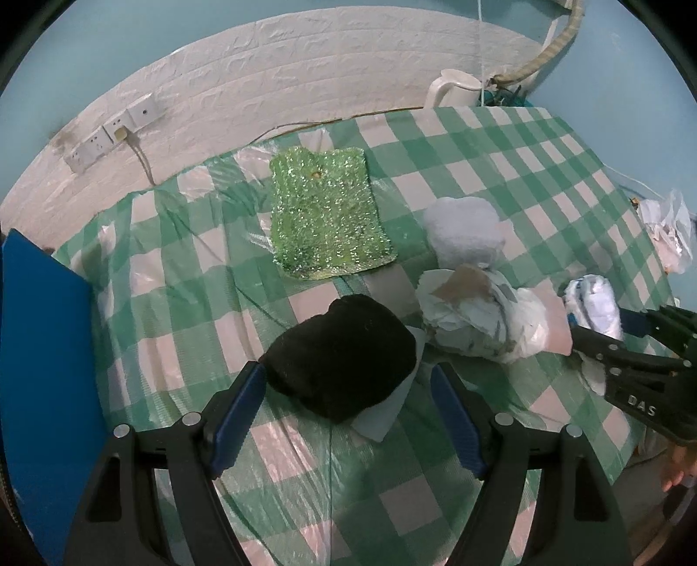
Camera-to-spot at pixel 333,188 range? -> approx. 7.1 in
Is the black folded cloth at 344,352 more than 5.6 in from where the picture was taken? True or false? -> false
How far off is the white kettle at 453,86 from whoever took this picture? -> approx. 19.5 in
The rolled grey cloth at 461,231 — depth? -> approx. 5.8 in
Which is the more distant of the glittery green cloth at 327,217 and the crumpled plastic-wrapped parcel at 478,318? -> the glittery green cloth
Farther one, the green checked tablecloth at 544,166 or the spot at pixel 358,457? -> the green checked tablecloth at 544,166
